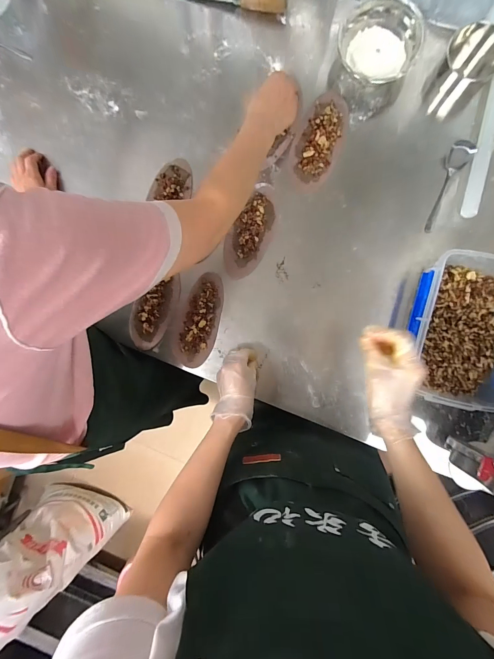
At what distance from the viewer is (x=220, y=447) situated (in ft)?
1.55

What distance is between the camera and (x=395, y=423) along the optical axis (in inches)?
14.84

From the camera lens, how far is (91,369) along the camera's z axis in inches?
16.49

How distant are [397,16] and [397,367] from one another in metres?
0.60

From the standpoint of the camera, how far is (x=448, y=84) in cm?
55.4

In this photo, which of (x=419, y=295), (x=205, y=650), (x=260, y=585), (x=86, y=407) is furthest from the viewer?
(x=419, y=295)

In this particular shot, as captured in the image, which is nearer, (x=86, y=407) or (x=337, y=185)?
(x=86, y=407)

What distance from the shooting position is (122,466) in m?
1.43

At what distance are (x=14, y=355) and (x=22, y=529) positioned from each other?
1.44m

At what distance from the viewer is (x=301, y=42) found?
1.930 ft

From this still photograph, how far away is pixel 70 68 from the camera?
0.61 metres

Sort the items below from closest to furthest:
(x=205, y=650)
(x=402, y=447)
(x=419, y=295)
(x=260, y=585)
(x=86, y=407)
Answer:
(x=205, y=650), (x=260, y=585), (x=402, y=447), (x=86, y=407), (x=419, y=295)

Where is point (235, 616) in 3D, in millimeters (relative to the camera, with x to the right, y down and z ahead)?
(-8, 212, 221)

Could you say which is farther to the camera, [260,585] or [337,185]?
[337,185]

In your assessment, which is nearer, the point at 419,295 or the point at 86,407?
the point at 86,407

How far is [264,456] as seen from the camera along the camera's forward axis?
51.2 cm

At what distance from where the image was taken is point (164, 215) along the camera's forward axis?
34.6cm

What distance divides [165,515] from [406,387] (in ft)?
1.15

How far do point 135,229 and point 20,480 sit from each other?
5.821 ft

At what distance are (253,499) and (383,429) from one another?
0.21 meters

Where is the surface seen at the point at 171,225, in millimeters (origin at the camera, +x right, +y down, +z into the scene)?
(-88, -120, 348)

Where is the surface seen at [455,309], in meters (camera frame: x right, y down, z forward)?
(0.388, -0.037, 0.557)

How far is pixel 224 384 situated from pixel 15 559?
1.06 meters
